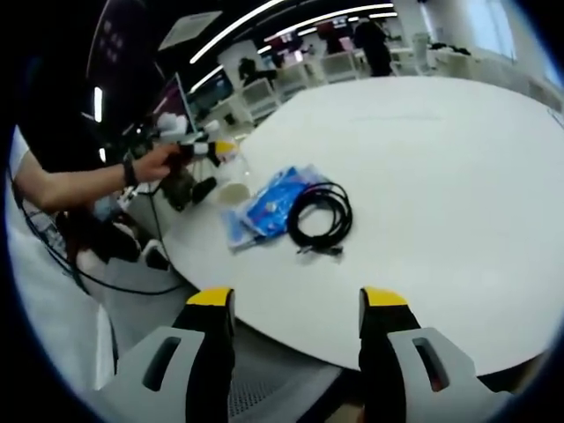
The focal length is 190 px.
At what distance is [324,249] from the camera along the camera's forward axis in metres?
0.253

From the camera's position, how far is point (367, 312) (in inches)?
2.81

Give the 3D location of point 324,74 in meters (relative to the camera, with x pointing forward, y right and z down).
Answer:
(2.002, 0.451, -1.743)

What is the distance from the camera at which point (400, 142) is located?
0.345m

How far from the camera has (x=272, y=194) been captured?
33.5 cm

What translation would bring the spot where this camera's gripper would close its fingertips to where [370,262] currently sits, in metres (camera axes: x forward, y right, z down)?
(0.086, 0.089, 0.015)

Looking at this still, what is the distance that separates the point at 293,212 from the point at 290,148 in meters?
0.270

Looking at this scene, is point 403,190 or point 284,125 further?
point 284,125

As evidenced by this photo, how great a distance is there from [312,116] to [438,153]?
0.473 meters

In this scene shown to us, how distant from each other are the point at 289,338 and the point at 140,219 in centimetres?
183.7

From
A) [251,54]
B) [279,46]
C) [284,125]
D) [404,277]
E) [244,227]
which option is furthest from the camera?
[251,54]

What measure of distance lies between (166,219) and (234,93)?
11.026 feet

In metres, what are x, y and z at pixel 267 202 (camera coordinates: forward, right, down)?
(0.329, -0.041, -0.007)

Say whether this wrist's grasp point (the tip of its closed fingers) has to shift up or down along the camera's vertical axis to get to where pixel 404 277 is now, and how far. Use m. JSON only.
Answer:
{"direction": "down", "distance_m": 0.028}

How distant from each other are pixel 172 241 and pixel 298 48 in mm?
3842

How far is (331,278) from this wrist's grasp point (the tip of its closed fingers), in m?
0.108

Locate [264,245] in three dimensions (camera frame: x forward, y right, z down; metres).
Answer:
(0.304, -0.043, 0.065)

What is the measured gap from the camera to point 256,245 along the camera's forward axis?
311 mm

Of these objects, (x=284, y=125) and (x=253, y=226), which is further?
(x=284, y=125)

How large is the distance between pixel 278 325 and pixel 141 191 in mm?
602

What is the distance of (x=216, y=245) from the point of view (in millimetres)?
355

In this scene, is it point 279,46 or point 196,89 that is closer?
point 279,46

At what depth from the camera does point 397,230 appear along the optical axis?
225 millimetres

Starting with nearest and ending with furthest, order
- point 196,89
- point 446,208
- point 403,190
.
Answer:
point 446,208
point 403,190
point 196,89

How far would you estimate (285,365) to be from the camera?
16.0 cm

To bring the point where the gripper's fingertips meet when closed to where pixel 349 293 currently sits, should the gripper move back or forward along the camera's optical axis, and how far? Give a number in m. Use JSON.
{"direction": "forward", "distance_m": 0.070}

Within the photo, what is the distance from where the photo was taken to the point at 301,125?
1.983 ft
